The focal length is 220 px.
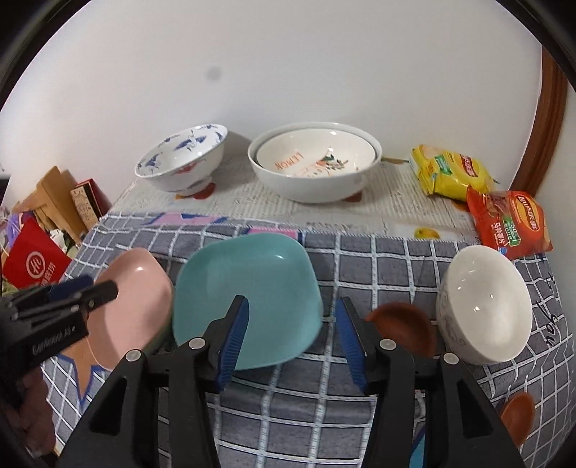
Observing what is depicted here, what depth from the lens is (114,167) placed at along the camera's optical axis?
0.48 meters

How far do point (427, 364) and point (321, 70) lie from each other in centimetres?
41.6

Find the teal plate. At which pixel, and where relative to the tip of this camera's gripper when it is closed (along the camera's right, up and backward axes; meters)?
(248, 287), offset (-0.048, -0.010, -0.106)

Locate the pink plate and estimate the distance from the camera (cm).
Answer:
(136, 298), 22.1 cm

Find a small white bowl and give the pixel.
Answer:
(482,306)

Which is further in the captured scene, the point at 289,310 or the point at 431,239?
the point at 431,239

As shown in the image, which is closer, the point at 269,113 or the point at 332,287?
the point at 332,287

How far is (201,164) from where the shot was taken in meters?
0.30

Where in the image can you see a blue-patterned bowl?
(183, 158)

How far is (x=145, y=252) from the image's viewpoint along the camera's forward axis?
232 millimetres

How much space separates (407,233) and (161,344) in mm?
315

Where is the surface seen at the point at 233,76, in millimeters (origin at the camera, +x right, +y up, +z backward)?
(-108, 312, -313)

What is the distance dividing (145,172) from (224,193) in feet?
0.54

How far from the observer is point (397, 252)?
24.1 centimetres

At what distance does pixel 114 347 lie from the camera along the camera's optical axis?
0.19m

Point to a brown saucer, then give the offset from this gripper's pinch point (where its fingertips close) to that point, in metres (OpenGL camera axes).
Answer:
[403, 323], offset (0.100, -0.035, -0.046)

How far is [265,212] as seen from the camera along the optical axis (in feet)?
1.02

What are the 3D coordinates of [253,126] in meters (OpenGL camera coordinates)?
(-0.076, 0.235, -0.390)

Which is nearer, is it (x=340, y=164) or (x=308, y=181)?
(x=308, y=181)

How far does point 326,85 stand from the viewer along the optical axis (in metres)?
0.32

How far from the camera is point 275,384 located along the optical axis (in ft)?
0.54

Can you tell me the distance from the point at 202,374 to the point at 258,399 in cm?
12.0
